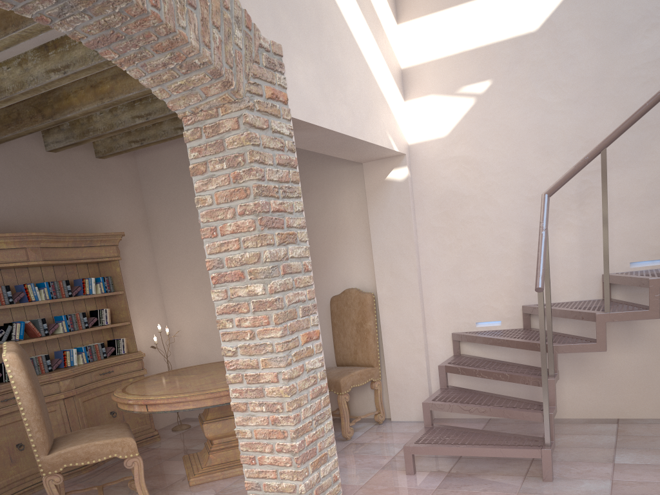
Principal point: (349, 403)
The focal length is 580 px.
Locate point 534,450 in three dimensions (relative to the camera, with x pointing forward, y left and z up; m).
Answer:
(3.55, -1.12, -0.29)

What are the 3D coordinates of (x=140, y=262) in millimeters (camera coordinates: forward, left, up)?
(5985, 2147, 1444)

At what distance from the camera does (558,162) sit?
14.2 ft

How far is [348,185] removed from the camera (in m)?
5.06

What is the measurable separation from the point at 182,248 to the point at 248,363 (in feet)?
11.1

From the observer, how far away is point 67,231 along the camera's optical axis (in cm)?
522

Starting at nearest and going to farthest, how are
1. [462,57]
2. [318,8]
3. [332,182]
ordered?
[318,8]
[462,57]
[332,182]

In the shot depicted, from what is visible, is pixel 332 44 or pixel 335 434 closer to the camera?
pixel 332 44

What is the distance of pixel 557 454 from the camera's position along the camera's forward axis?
13.1 ft

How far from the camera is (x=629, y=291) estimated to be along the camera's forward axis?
4.34 metres

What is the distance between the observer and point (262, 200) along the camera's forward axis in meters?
2.87

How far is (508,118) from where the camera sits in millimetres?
4389

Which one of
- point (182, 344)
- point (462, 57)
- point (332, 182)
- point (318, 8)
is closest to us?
point (318, 8)

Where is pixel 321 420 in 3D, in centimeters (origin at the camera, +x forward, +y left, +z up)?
(338, 16, -10)

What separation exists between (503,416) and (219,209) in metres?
2.17

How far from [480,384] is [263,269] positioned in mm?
2642

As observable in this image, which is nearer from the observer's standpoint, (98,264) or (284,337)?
(284,337)

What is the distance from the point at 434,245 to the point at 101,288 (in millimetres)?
2996

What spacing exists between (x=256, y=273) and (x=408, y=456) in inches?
64.9

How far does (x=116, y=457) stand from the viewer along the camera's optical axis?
5309 mm

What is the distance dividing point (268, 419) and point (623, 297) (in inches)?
114

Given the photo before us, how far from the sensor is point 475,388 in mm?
5043

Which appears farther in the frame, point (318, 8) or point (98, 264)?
point (98, 264)
